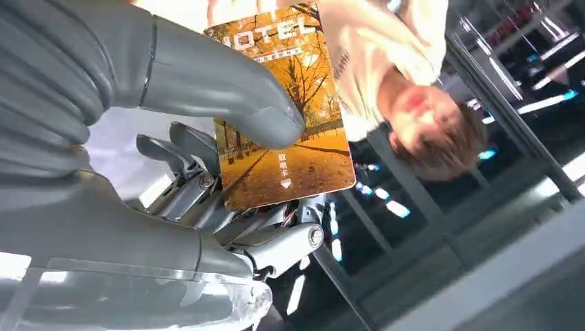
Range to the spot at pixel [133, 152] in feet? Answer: roughly 7.7 feet
